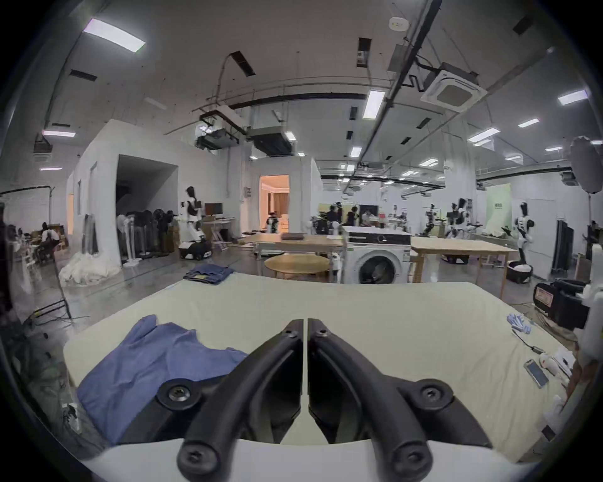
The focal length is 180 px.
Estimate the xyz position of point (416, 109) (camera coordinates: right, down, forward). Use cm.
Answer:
(430.3, -496.3, 456.9)

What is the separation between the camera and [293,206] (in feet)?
20.878

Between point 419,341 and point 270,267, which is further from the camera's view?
point 270,267

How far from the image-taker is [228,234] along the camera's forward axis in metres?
5.613

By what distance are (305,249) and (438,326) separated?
1188 millimetres

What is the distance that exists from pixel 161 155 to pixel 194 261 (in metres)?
2.873

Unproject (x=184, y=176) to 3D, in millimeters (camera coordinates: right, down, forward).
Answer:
(-3285, -1827, 4093)

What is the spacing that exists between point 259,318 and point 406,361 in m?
0.544

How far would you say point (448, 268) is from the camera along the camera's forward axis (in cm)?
297.0

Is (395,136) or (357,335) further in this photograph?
(395,136)

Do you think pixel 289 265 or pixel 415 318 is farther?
pixel 289 265

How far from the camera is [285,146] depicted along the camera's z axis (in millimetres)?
5390

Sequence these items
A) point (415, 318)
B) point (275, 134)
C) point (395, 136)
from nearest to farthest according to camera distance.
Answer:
point (415, 318)
point (275, 134)
point (395, 136)

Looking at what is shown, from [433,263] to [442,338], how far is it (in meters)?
3.985

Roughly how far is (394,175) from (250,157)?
6275 millimetres

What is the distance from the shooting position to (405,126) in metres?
6.123

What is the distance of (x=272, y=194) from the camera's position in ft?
21.565

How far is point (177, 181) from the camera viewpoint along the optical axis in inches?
153.96

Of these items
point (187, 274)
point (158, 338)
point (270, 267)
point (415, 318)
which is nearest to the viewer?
point (158, 338)

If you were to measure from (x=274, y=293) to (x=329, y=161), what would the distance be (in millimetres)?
8249

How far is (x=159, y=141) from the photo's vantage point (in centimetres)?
303.8

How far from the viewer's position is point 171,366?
0.317m

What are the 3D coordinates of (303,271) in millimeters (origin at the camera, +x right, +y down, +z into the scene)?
(13, 286, 1679)
